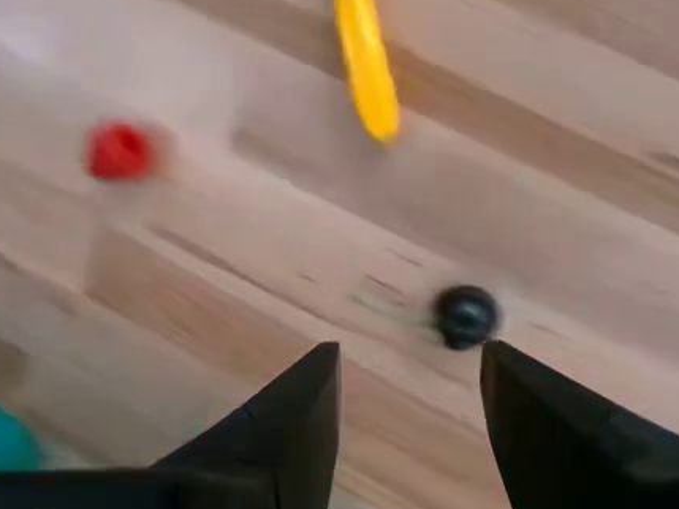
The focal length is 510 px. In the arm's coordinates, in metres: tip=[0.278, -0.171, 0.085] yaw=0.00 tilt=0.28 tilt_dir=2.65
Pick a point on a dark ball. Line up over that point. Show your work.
Dark ball: pixel (466, 312)
Where the gripper would land: (456, 270)
Gap right in the picture ~ 0.005 m
Gap up in the picture ~ -0.011 m
Picture right, in the arm's axes = (cos(yaw), sin(yaw)) = (cos(0.00), sin(0.00)) = (1.000, 0.000)
Picture up, in the arm's axes = (-sin(yaw), cos(yaw)) = (0.000, 1.000)
Move = gap right * picture right + gap up * picture up = 0.005 * (1.000, 0.000) + (-0.011) * (0.000, 1.000) = (0.005, -0.011) m
Target = tip + move = (0.278, -0.171) + (0.005, -0.011) = (0.283, -0.182) m
Distance to move = sqrt(0.005**2 + (-0.011)**2) = 0.012 m
Lined up to begin with (within 0.02 m)? 0.012 < 0.02, so yes
